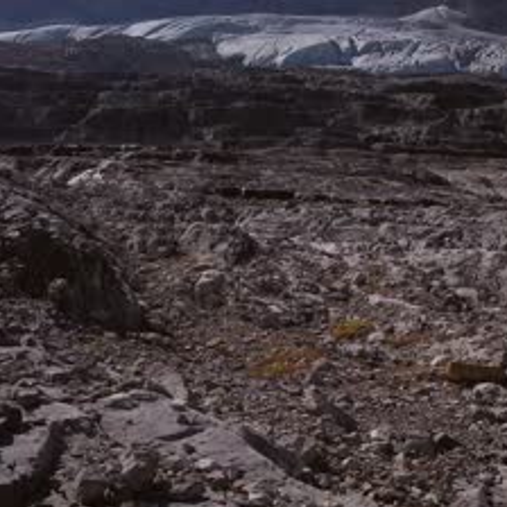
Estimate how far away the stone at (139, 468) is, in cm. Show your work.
Endpoints: (138, 448), (138, 493)
Physical size ≈ 15.2 cm
Apparent size = 493 - 448 = 45 px
Focal length ≈ 1180 px
Distance from the camera = focal length · physical size / apparent size = 1180 · 15.2 / 45 = 398.6 cm
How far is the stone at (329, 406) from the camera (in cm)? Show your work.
Endpoints: (304, 388), (354, 431)
Physical size ≈ 36.1 cm
Apparent size = √((354 - 304)² + (431 - 388)²) = 66 px
Distance from the camera = focal length · physical size / apparent size = 1180 · 36.1 / 66 = 645.4 cm
